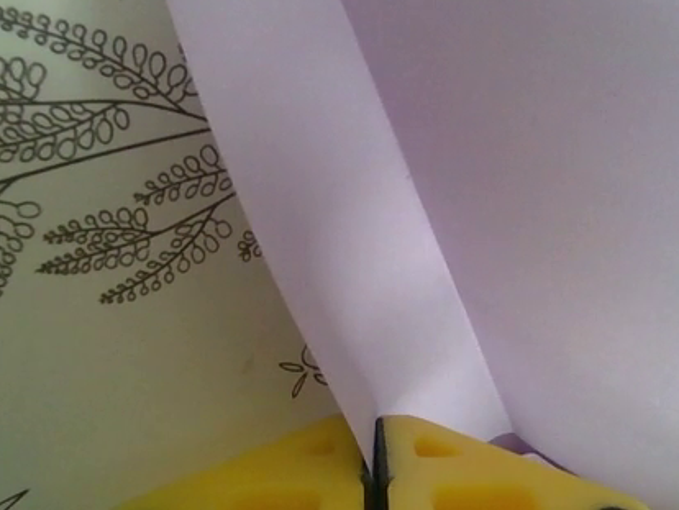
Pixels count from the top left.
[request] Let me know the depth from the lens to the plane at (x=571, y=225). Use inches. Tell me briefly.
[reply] The plane at (x=571, y=225) is at a depth of 3 inches.
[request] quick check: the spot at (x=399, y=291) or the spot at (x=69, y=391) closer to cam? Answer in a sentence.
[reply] Of the spot at (x=399, y=291) and the spot at (x=69, y=391), nearest the camera position is the spot at (x=69, y=391).
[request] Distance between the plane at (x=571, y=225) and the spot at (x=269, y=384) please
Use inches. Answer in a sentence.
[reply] Between the plane at (x=571, y=225) and the spot at (x=269, y=384), the distance is 2 inches.
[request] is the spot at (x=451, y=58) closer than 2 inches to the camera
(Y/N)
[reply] N
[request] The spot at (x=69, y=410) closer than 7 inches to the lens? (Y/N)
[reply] Y
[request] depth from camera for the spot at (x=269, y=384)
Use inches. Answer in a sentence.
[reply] In this image, the depth of the spot at (x=269, y=384) is roughly 4 inches.
